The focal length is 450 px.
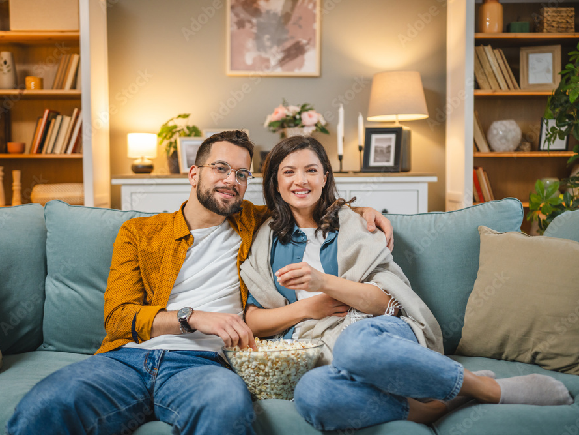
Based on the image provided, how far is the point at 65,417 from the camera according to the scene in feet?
3.39

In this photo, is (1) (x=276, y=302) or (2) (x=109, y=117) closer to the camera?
(1) (x=276, y=302)

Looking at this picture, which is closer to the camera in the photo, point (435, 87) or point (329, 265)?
point (329, 265)

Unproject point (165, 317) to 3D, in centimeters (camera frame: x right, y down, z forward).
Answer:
(-35, 28, 127)

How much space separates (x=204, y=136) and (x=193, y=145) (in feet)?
0.74

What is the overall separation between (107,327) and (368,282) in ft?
2.57

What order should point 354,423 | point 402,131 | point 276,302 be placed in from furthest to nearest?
point 402,131 > point 276,302 > point 354,423

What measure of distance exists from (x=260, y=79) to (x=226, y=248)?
228 centimetres

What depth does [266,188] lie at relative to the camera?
162 centimetres

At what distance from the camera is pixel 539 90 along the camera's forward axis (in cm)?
319

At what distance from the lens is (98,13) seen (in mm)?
3107

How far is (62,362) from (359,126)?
7.46ft

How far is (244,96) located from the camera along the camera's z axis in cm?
348

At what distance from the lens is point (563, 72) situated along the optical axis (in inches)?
105

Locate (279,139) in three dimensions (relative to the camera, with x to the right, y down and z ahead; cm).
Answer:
(-8, -59, 345)

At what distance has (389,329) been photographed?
1224 mm

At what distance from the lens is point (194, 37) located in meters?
3.43

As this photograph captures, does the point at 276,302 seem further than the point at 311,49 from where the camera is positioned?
No

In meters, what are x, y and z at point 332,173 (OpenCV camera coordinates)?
(0.15, -0.15, 1.61)

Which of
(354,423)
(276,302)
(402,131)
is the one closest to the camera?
(354,423)

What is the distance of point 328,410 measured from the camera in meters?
1.06

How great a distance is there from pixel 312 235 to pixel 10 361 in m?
1.04

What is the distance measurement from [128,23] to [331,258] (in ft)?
9.29
